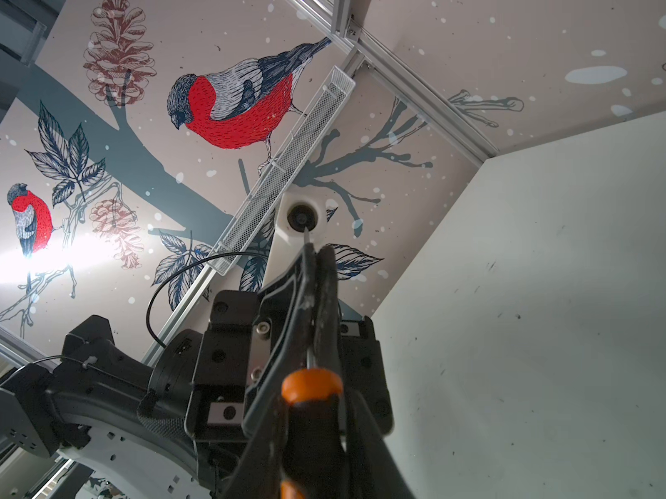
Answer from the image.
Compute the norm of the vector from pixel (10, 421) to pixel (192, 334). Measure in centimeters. 19.4 cm
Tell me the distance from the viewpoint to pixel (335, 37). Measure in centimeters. 60.9 cm
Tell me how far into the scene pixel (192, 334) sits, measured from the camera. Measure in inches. 8.7 in
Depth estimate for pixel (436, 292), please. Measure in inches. 19.2 in
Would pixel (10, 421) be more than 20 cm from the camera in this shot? yes
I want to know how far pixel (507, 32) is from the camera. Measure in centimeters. 41.2 cm
